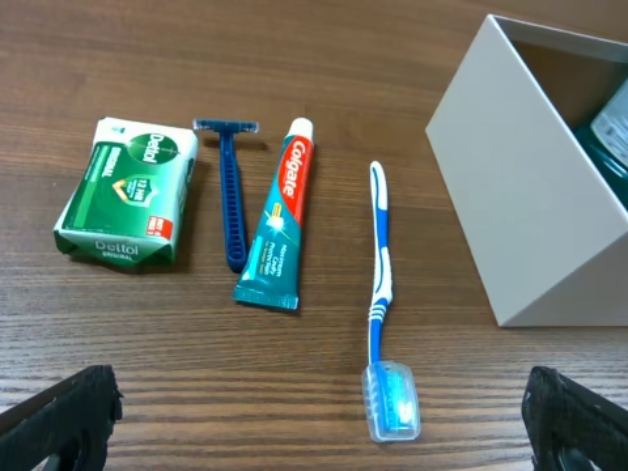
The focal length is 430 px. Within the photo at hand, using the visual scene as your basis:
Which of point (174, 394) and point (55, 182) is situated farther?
point (55, 182)

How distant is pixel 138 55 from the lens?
33.8cm

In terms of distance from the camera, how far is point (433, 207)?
308mm

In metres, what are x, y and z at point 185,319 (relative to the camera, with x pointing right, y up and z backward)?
(-0.065, -0.043, -0.217)

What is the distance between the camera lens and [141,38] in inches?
13.87

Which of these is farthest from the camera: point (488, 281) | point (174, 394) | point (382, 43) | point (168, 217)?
point (382, 43)

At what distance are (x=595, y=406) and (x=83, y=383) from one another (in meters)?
0.095

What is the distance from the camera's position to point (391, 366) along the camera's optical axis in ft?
0.696

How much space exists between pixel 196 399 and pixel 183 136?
15.0 cm

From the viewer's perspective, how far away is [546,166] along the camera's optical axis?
0.735ft

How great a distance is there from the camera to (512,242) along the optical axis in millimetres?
249

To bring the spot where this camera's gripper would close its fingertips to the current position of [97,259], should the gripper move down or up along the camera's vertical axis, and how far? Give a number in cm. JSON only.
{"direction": "up", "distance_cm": 2.1}

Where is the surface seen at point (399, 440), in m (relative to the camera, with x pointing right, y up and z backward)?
(0.041, -0.099, -0.203)

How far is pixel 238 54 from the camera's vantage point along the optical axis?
0.370 meters

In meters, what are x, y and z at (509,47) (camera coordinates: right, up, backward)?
(0.120, 0.115, -0.257)

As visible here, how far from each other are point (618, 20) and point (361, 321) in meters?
0.710

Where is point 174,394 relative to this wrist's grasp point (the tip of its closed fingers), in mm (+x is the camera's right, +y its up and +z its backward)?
(-65, -39, -100)

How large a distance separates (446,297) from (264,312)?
0.114 metres

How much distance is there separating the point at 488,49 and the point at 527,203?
113mm

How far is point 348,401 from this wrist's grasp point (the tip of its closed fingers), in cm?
12.7

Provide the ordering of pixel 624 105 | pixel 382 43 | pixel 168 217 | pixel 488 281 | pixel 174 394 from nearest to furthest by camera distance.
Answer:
pixel 174 394
pixel 168 217
pixel 488 281
pixel 624 105
pixel 382 43

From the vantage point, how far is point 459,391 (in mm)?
227

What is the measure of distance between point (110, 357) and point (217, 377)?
50 mm

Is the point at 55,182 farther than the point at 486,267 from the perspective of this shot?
No

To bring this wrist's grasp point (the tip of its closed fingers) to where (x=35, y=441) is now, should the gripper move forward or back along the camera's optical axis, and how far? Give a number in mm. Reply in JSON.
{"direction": "back", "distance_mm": 24}

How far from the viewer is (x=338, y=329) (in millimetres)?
234

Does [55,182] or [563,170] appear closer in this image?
[563,170]
